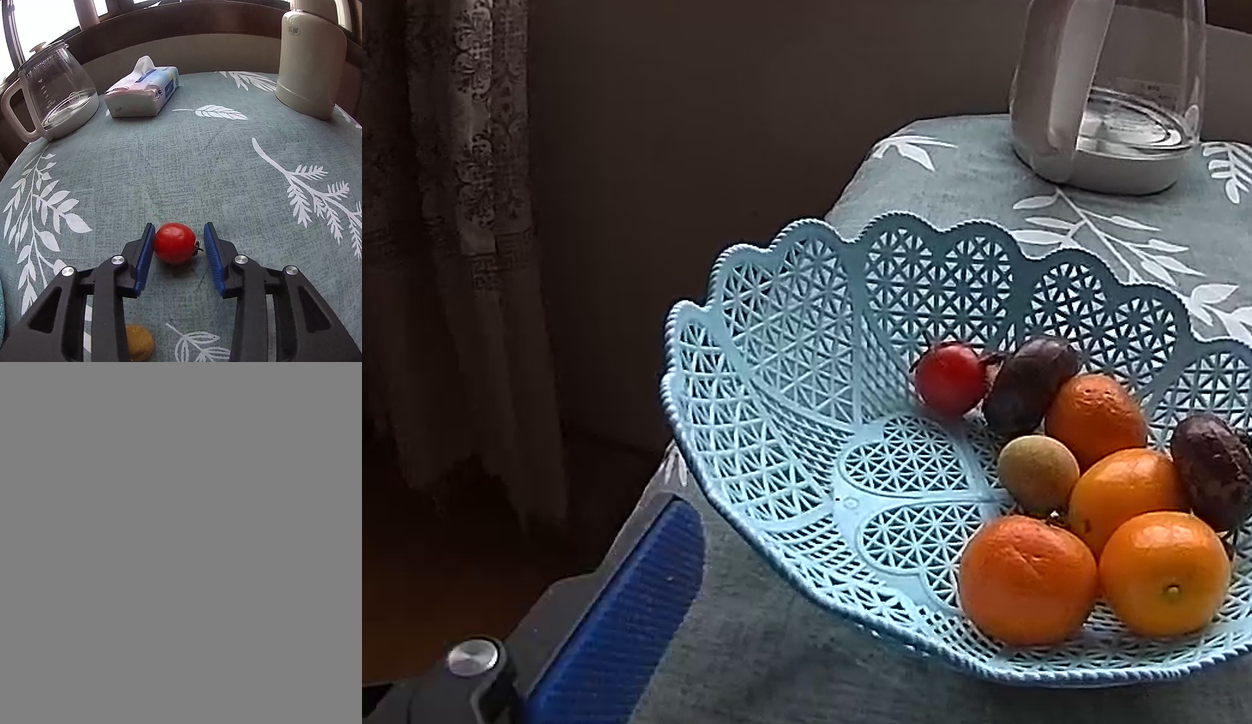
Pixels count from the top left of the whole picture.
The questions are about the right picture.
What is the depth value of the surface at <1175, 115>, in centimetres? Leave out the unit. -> 47.8
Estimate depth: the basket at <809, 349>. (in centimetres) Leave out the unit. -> 27.6
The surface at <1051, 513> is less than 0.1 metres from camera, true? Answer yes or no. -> No.
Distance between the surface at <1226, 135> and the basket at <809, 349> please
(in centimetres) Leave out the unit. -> 63.5
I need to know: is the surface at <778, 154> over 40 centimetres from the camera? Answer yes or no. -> Yes.
